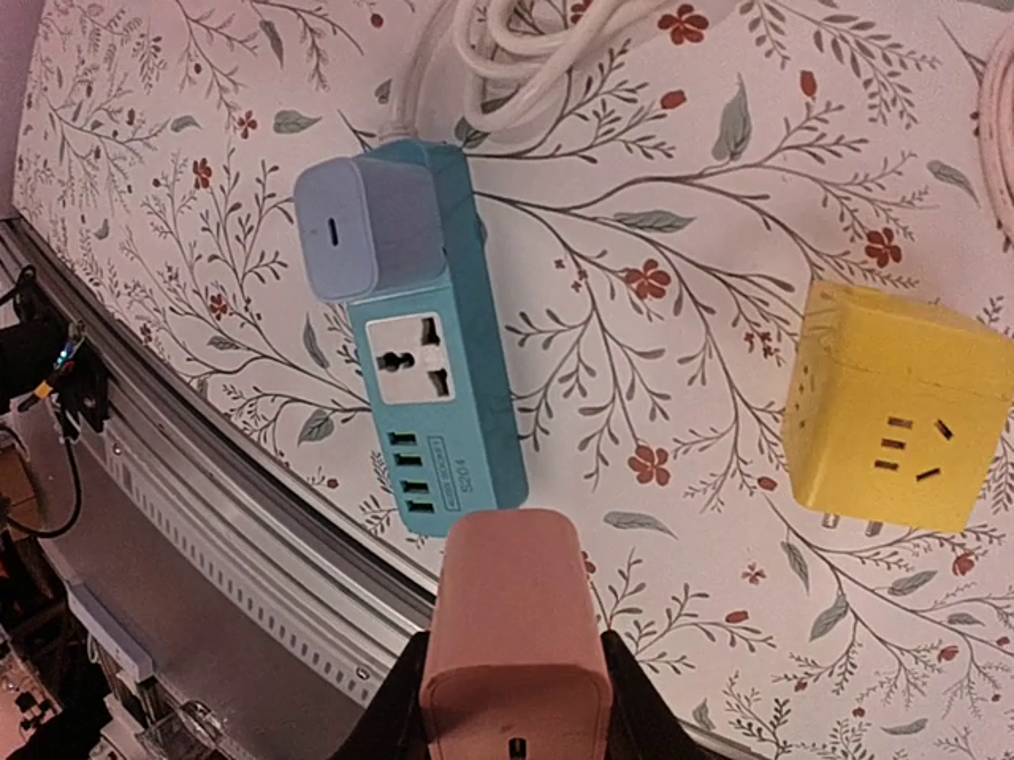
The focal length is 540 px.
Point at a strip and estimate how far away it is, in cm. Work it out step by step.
Pixel: (446, 412)
Edges: (358, 351), (498, 323)
Size in pixels = √((498 - 358)² + (351 - 323)²) = 143 px
Physical size ≈ 5.6 cm
Distance from the camera = focal length · physical size / size in pixels = 540 · 5.6 / 143 = 21.1 cm
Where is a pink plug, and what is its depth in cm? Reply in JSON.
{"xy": [515, 635], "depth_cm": 6.9}
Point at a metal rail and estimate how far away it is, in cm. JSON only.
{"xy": [206, 523], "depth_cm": 34.6}
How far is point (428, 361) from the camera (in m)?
0.20
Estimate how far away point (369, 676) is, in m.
0.32
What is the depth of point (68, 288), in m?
0.35
